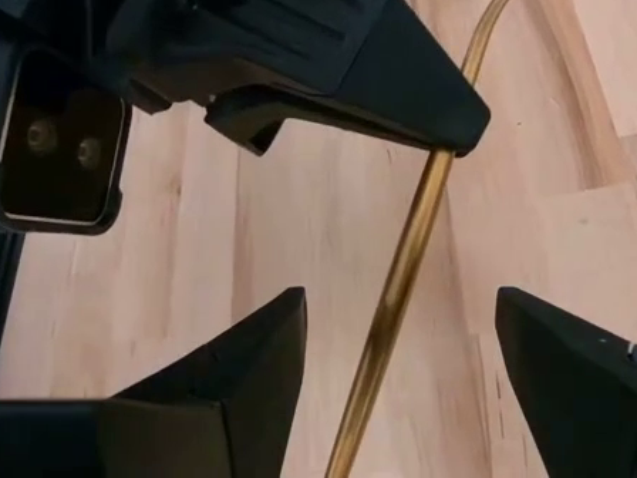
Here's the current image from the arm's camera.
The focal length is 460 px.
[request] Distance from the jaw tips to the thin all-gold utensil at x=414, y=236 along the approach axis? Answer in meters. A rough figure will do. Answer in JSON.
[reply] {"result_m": 0.01}
